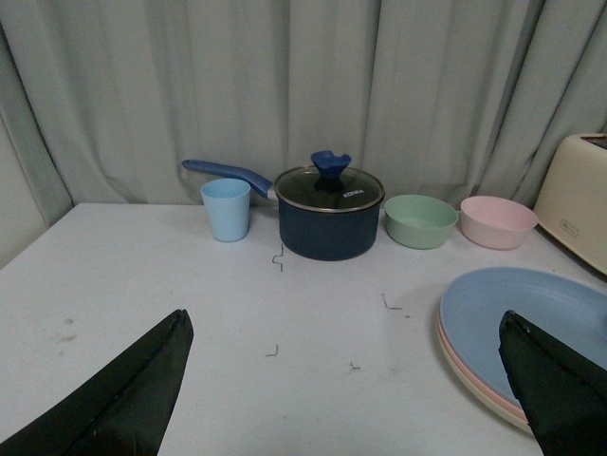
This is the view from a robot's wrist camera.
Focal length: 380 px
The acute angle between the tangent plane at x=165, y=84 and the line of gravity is 8°.
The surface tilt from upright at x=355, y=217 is 10°.
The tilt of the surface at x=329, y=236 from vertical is 9°.
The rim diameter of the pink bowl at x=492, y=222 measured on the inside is 11.4 cm.
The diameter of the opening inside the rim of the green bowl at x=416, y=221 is 11.1 cm.
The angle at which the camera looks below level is 29°.
